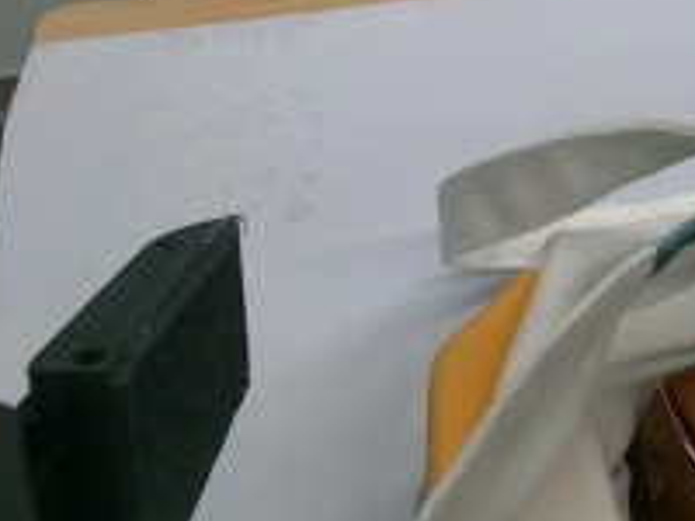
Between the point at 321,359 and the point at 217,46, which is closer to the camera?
the point at 321,359

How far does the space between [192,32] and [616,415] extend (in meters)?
0.335

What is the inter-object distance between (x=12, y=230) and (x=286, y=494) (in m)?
0.170

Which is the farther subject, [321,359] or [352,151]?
[352,151]

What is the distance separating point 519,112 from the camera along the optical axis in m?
0.365

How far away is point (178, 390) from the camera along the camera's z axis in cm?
8.0

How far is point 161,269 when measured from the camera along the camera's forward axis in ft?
0.283

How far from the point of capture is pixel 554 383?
14.4cm

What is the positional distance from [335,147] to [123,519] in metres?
0.291

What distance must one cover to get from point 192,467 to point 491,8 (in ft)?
1.361

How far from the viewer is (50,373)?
0.225 feet

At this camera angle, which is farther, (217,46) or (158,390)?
(217,46)

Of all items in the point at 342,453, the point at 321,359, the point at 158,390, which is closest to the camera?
the point at 158,390

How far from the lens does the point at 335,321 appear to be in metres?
0.275

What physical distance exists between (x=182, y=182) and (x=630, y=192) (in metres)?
0.196

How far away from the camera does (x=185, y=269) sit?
8.6 centimetres

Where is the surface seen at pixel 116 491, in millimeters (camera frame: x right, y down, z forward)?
(-20, 20, 70)

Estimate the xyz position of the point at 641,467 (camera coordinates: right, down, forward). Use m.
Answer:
(0.077, 0.054, 0.194)

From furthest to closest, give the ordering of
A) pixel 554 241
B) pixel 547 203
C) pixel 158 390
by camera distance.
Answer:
pixel 547 203 > pixel 554 241 > pixel 158 390

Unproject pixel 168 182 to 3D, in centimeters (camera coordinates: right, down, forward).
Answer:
(-7.7, -3.5, 33.9)

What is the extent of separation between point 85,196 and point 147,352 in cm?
28.1

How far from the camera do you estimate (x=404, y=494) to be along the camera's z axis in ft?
0.737

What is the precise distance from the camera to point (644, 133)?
18.5cm
